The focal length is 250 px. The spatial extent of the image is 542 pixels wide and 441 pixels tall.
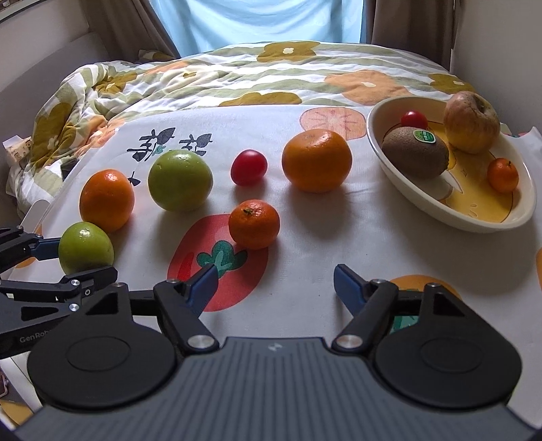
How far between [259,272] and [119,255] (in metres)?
0.13

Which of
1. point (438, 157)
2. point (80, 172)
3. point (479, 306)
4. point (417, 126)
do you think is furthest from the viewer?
point (80, 172)

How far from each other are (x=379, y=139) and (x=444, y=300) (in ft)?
0.61

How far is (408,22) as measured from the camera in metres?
0.94

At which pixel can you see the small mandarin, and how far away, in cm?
[254, 223], 17.0 cm

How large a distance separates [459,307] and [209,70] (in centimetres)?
112.3

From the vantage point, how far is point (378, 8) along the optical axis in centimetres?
92.5

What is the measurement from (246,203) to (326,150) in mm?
74

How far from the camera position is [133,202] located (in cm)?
21.5

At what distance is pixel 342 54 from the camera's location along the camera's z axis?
901mm

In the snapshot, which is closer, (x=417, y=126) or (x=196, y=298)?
(x=196, y=298)

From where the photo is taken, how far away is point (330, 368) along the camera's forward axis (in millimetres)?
47

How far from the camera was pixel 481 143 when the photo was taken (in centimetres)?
18.9

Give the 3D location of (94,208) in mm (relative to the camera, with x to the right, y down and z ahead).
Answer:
(-159, 0, 183)

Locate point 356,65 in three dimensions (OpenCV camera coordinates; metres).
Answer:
(0.319, -0.551, 0.828)

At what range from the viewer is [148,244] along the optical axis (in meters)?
0.20

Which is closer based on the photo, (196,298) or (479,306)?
(196,298)

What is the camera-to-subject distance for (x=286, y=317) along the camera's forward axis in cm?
15.2
